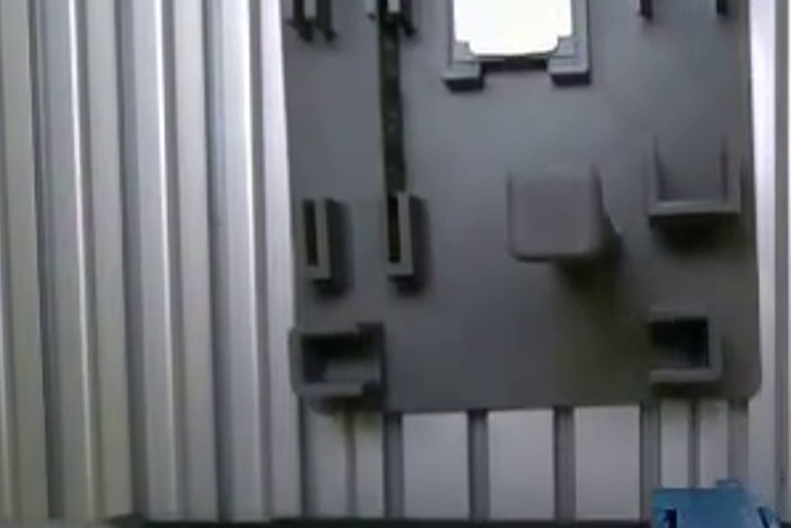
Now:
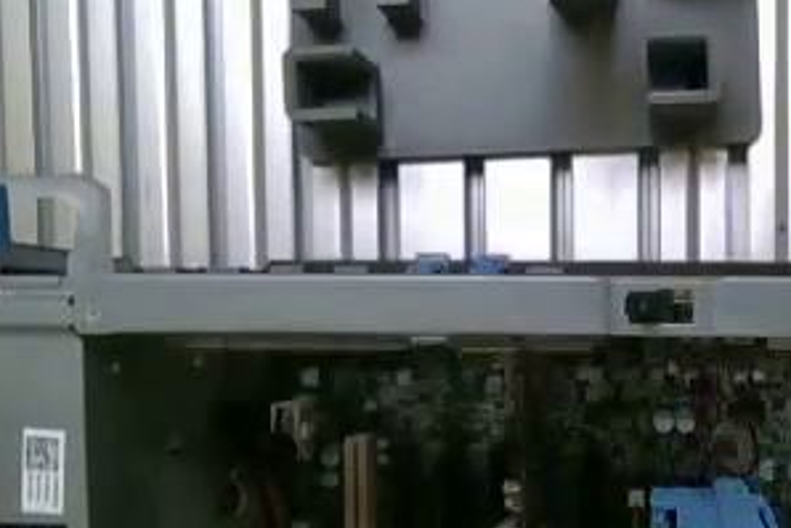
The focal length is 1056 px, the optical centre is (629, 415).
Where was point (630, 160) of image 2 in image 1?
[631, 410]
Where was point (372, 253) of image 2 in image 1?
[378, 505]
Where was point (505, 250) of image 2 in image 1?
[508, 506]
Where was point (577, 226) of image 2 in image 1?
[579, 471]
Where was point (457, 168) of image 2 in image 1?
[461, 417]
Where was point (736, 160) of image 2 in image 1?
[737, 409]
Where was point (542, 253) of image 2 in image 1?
[546, 504]
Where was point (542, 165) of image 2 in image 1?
[545, 414]
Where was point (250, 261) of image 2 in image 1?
[257, 507]
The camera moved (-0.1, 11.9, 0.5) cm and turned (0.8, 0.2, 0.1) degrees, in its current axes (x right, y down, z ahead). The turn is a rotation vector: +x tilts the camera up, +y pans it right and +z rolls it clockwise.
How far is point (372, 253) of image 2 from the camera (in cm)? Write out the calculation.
Match in image 1: (378, 505)
Lens distortion: small
Without the rotation = (378, 505) rotated by (-0.8, -0.2, -0.1) degrees = (374, 520)
Parallax in y = 520 - 253 = 267 px
Pixels from centre = 520 - 415 = 105 px
Depth = (focal length · move down - pixels from centre · move ahead) / parallax = (1056 · 11.9 - 105 · 0.5) / 267 = (12566.4 - 52.5) / 267 = 12513.9 / 267 = 46.9 cm
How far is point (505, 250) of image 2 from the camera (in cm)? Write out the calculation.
Match in image 1: (508, 506)
Lens distortion: small
Without the rotation = (508, 506) rotated by (-0.8, -0.2, -0.1) degrees = (504, 521)
Parallax in y = 521 - 250 = 271 px
Pixels from centre = 521 - 415 = 106 px
Depth = (focal length · move down - pixels from centre · move ahead) / parallax = (1056 · 11.9 - 106 · 0.5) / 271 = (12566.4 - 53) / 271 = 12513.4 / 271 = 46.2 cm
